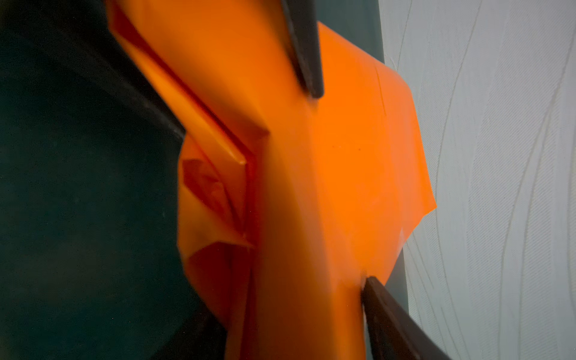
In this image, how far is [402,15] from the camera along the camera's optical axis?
42.4cm

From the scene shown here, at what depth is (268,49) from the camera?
6.4cm

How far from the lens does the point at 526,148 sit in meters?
0.314

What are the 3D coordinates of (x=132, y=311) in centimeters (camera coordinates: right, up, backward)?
(-7.6, -6.1, -9.7)

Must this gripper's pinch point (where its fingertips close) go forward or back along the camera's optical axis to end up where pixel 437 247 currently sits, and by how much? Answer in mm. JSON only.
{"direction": "forward", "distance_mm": 285}

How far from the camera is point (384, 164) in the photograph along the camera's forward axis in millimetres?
143

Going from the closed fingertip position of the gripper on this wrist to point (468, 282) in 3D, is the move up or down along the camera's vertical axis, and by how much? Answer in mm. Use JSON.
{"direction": "down", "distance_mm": 124}

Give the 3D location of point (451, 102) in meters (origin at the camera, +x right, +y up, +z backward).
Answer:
(0.295, 0.126, -0.370)

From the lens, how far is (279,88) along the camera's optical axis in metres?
0.065

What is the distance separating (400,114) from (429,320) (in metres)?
0.401

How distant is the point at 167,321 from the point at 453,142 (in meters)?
0.465

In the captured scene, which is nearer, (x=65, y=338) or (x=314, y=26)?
(x=314, y=26)

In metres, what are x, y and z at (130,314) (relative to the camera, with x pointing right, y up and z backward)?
(-0.077, -0.062, -0.096)

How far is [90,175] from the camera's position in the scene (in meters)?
0.091

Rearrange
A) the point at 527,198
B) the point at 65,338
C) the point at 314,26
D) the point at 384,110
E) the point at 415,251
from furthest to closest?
1. the point at 415,251
2. the point at 527,198
3. the point at 384,110
4. the point at 65,338
5. the point at 314,26

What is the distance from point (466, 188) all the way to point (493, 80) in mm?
172

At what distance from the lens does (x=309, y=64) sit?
0.068 metres

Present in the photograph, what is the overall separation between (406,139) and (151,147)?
20.4 cm

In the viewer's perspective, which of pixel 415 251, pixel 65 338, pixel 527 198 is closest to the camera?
pixel 65 338

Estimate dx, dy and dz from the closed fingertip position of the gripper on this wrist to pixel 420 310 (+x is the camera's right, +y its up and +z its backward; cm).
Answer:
(25.2, -19.5, -29.9)

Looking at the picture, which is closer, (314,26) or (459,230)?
(314,26)

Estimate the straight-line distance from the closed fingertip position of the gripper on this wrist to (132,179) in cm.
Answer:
9.5

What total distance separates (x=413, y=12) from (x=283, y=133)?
0.522m

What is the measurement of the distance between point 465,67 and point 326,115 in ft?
1.393

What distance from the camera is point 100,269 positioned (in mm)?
90

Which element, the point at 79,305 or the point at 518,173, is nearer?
the point at 79,305

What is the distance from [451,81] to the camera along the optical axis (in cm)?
37.1
